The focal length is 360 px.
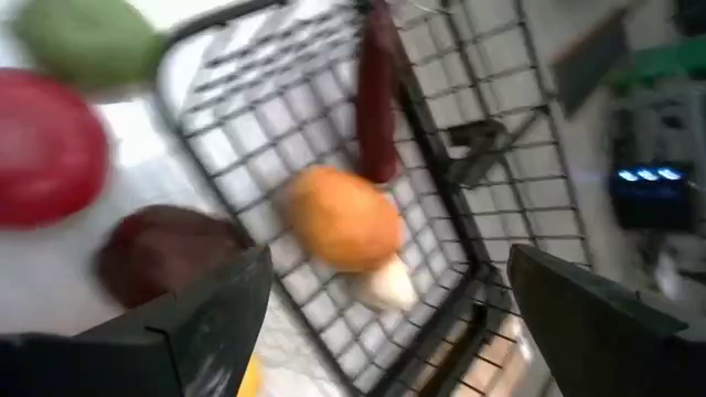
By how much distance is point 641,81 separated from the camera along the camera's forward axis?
8.299 feet

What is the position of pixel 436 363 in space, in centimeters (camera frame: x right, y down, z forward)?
(7.6, 15.6, 34.1)

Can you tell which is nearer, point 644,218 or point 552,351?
point 552,351

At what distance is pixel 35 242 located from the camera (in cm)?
17.7

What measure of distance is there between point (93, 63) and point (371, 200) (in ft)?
0.520

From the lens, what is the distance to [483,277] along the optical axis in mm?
377

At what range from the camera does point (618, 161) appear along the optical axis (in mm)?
2682

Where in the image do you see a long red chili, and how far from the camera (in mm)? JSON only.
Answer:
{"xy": [375, 99], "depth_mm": 262}

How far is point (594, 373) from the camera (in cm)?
7.3

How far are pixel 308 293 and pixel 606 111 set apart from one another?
304.5cm

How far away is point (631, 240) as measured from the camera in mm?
2843

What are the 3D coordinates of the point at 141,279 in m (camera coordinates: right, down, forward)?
(-0.096, 0.035, 0.157)

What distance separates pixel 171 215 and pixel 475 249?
0.956ft

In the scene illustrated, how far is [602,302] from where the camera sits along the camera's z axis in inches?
2.74

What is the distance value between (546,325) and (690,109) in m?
3.019

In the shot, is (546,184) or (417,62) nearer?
(417,62)

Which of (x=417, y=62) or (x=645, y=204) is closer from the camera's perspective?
(x=417, y=62)

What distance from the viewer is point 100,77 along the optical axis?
0.172 m
